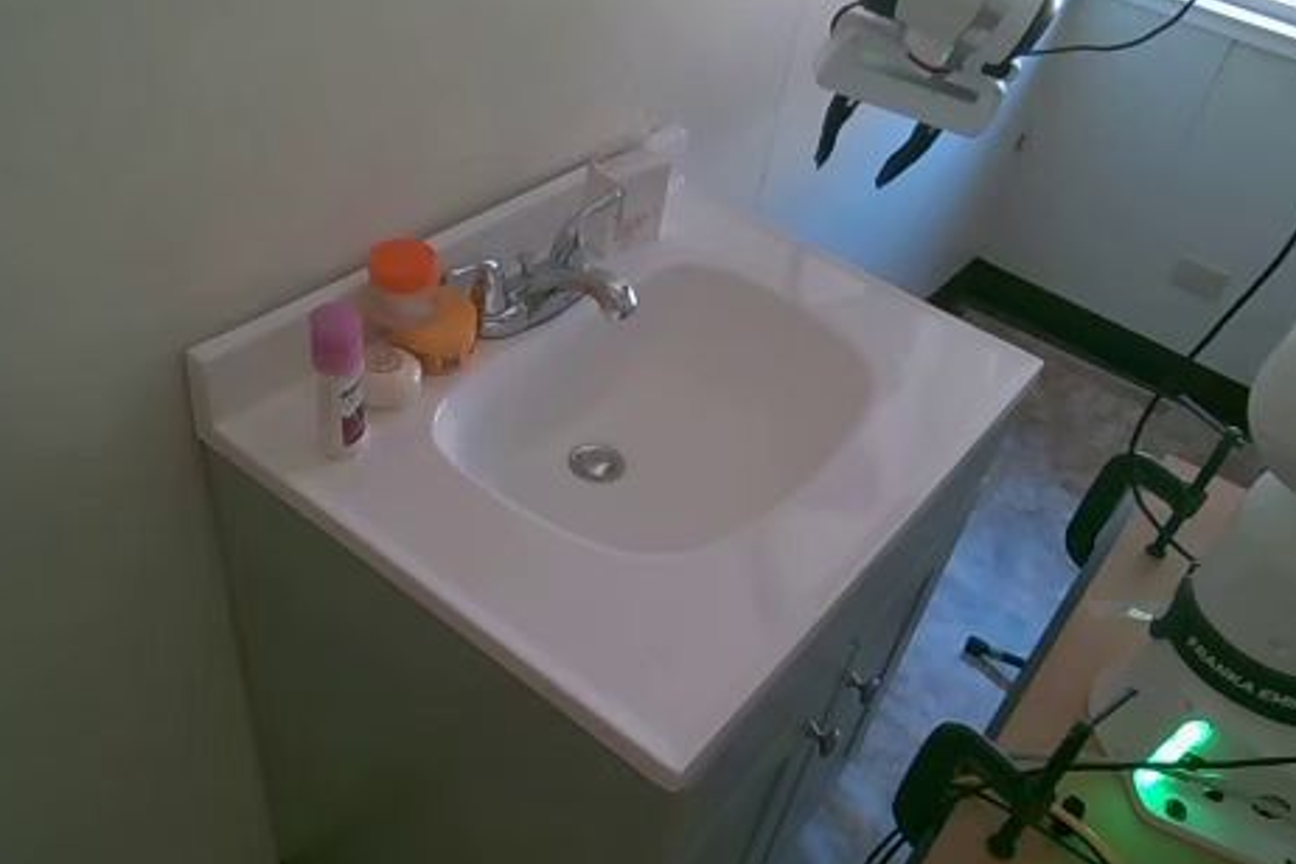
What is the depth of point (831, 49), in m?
1.101
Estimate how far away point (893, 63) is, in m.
1.114
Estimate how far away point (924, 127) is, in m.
1.179
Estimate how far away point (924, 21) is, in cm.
95.8
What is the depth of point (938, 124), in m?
1.168
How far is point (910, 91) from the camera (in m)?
1.136
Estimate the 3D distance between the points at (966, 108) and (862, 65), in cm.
12.4
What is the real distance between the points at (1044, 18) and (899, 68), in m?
0.187
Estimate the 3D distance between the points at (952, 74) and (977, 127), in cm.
7.7
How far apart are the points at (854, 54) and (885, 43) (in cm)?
3.1
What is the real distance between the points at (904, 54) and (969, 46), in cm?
14.0
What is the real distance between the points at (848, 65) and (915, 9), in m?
0.167
